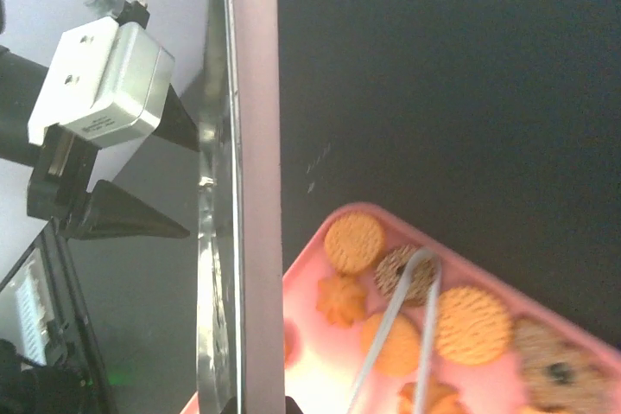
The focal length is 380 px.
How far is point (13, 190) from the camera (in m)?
0.565
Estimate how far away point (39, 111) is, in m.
0.160
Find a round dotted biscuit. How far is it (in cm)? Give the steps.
Pixel: (473, 336)
Opposite edges: (471, 365), (477, 288)
Apparent size = sqrt((477 - 471)^2 + (365 - 288)^2) = 77 px
Actual size ≈ 4.7 cm
Distance from the camera = focal length * actual size / apparent size = 380 * 4.7 / 77 = 23.2 cm
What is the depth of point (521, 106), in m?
0.271
